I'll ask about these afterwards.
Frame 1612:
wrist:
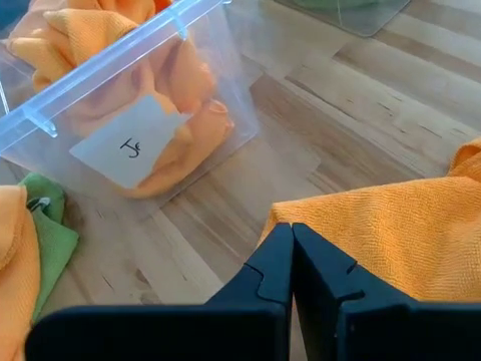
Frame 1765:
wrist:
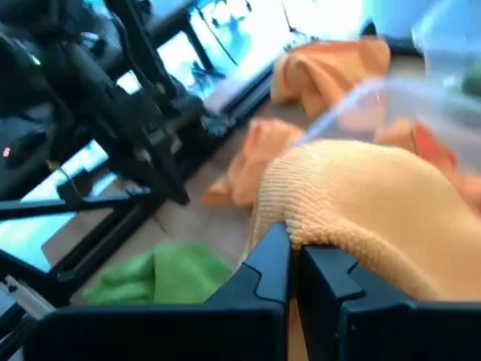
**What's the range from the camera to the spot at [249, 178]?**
Depth: 20.8 inches.

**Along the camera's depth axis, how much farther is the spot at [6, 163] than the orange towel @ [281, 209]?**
Just about 30.2 inches.

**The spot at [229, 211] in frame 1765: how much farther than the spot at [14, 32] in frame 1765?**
Something like 9.0 inches.

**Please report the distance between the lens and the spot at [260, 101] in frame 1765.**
27.7 inches or so.

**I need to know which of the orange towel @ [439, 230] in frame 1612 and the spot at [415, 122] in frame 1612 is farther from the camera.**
The spot at [415, 122] in frame 1612 is deeper.

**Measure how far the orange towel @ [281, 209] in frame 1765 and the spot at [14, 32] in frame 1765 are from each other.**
Close to 13.8 inches.

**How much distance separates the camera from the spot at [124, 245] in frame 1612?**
11.5 inches or so.

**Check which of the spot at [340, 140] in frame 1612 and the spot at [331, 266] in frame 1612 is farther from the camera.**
My answer is the spot at [340, 140] in frame 1612.

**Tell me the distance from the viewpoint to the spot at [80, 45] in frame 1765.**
13.5 inches from the camera.

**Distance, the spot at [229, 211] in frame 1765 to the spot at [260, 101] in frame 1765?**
It comes to 10.9 inches.

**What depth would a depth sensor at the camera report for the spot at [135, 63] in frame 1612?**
The depth is 7.3 inches.

